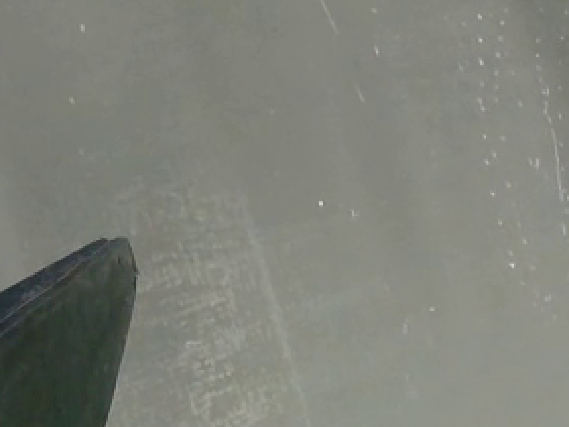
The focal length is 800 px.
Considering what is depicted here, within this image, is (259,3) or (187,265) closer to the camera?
(187,265)

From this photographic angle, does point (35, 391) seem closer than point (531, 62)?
Yes

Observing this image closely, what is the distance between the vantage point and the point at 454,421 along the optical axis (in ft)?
1.17

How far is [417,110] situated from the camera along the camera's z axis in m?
0.36

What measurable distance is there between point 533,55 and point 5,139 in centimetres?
26.8

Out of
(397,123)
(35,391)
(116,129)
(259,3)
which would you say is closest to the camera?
(35,391)

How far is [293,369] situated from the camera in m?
0.32

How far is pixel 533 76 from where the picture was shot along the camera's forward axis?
40.6 cm

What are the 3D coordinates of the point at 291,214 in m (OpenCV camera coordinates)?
(0.003, 0.000, 0.328)

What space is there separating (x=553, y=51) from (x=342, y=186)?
0.16 meters

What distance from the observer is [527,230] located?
391mm

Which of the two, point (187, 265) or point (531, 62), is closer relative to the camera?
point (187, 265)

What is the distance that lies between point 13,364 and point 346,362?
241 mm

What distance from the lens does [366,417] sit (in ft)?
1.10

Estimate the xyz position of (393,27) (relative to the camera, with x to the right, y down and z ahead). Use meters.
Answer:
(0.051, -0.087, 0.364)

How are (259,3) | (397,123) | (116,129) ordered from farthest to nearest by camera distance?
(397,123), (259,3), (116,129)

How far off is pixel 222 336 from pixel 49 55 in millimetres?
121

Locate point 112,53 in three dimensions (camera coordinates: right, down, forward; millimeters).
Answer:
(-64, -60, 299)

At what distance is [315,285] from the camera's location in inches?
13.02

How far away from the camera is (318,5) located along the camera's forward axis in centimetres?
34.5

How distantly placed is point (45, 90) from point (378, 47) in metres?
0.15

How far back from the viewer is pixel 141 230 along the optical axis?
0.976ft

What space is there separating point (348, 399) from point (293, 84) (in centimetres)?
13.3
